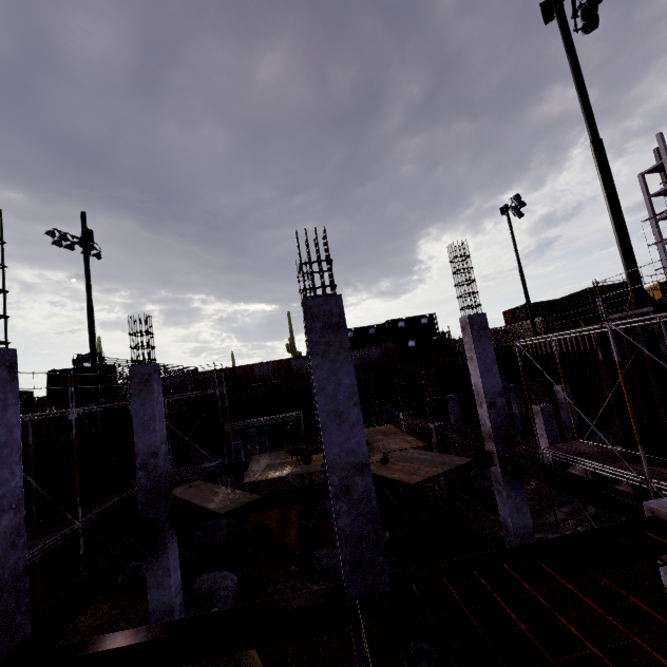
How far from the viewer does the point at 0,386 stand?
15.7 feet

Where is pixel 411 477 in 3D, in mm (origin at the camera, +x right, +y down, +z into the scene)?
(2049, 3797, 8901)

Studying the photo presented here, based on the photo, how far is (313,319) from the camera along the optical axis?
16.2ft

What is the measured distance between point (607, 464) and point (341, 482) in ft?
31.2

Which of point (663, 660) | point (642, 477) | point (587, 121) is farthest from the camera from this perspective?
point (587, 121)

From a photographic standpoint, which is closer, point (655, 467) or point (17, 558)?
point (17, 558)

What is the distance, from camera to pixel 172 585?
29.0 ft

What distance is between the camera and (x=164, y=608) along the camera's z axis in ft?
28.5

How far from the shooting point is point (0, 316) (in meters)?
5.02

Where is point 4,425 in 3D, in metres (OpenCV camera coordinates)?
(-4.65, 1.31, 4.76)

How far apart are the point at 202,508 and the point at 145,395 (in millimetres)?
3482

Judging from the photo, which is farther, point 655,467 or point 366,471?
point 655,467

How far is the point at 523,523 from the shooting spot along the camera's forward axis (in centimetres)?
963

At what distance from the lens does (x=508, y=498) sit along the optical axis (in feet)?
31.8

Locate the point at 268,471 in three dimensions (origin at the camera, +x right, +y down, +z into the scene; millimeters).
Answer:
(-2254, 4789, 11730)

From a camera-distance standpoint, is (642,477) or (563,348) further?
(563,348)

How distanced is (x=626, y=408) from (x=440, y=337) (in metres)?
27.9

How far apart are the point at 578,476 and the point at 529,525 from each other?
3339 millimetres

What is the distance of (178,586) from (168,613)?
601 millimetres

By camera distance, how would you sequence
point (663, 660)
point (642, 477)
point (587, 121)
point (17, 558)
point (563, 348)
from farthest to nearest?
1. point (563, 348)
2. point (587, 121)
3. point (642, 477)
4. point (17, 558)
5. point (663, 660)

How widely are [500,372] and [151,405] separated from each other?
129 feet

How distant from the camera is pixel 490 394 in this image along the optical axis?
10.1 m

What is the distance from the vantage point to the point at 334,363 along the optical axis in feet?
16.0
